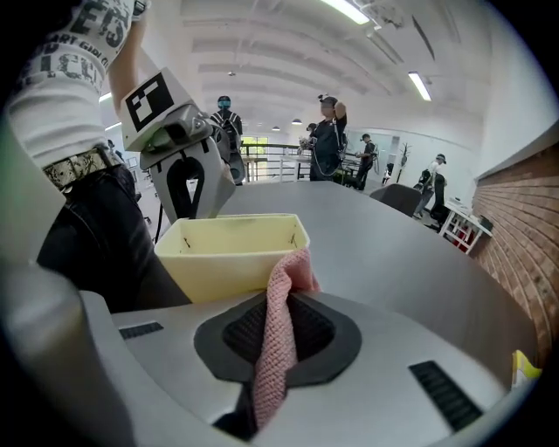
Question: Give me the direct distance from pixel 389,157 to pixel 208,164. Give it in m. Digits only.
Answer: 5.506

Question: Give me the direct distance from pixel 394,273 to pixel 341,285. Give it in m. Digits only.
Answer: 0.119

Question: Give me the direct distance from pixel 300,299 to pixel 245,206. Give it in m. Digits only.
Answer: 0.375

Question: Is distance camera to pixel 341,285 smaller than 0.4 meters? Return a boolean.
Answer: True

Question: In this photo, does pixel 394,273 lie less than 0.47 meters from the point the shot was taken from? Return a boolean.
Answer: True

Question: depth from camera for pixel 208,164
Give it in m. Digits only.
Answer: 0.128

Question: Find the depth of pixel 257,125. Give it in m. Digits only.
Answer: 4.804

Question: Depth to pixel 389,157, please. Give it in m. Digits only.
Answer: 3.519

